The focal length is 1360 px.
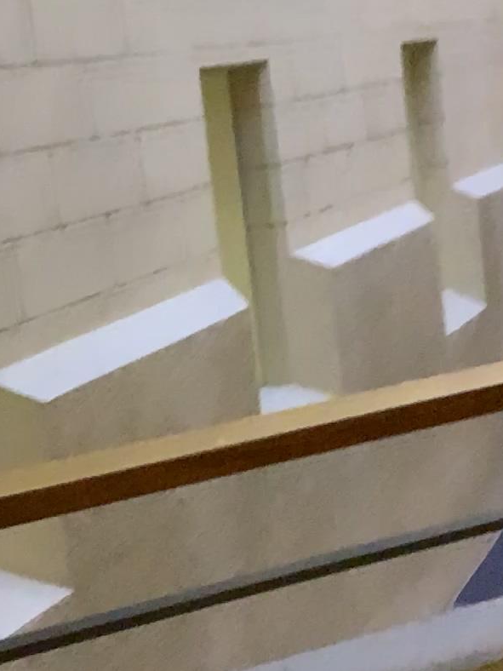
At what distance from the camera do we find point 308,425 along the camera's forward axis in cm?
203

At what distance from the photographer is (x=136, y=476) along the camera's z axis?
1950 mm

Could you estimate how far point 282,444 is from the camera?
6.60 feet

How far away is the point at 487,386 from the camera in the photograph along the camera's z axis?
217 cm
